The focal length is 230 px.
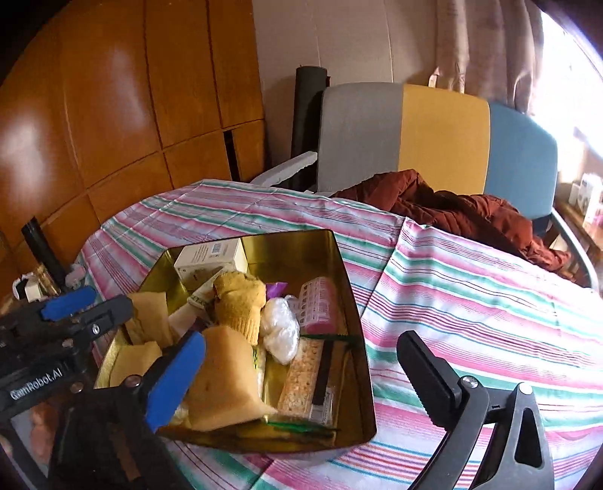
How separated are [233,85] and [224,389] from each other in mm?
1407

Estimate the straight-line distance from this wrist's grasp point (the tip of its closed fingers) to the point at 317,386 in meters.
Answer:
0.09

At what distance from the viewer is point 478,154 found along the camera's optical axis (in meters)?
0.63

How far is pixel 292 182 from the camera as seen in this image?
1.14 meters

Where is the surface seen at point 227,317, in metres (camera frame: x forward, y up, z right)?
(0.205, -0.050, -0.068)

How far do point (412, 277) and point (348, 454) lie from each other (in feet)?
0.85

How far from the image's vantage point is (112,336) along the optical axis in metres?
0.26

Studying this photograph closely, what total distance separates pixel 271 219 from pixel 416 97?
2.670ft

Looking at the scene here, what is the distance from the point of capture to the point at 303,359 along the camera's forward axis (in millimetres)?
208

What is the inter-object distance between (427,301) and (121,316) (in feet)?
1.07

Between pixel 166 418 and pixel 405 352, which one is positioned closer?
pixel 166 418

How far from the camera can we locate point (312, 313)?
24.0cm

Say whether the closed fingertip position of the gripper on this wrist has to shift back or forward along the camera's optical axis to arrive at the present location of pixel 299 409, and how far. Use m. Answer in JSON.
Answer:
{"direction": "forward", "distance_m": 0.037}

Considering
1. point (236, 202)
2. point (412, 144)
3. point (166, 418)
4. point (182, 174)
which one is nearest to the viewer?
point (166, 418)

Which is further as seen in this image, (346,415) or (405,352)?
(346,415)

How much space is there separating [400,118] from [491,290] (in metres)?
0.80

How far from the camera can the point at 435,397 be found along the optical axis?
66mm

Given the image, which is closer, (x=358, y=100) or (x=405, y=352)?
(x=405, y=352)

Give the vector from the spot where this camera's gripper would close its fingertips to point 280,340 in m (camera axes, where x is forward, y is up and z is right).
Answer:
(0.079, -0.035, -0.019)

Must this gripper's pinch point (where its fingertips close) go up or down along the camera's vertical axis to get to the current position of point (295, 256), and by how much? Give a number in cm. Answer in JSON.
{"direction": "up", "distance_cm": 4.7}

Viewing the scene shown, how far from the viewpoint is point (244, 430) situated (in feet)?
0.57

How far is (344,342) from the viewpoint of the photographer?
22.7 cm

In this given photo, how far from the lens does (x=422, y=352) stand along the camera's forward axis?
84 mm

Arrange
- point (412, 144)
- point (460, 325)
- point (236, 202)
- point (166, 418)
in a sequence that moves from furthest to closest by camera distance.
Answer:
point (412, 144) → point (236, 202) → point (460, 325) → point (166, 418)

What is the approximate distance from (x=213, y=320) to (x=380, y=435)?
20.5 cm

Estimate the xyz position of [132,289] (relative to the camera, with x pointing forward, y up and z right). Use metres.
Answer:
(0.350, -0.047, -0.314)

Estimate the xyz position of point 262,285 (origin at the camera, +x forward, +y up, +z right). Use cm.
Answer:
(22.9, -2.1, -3.8)
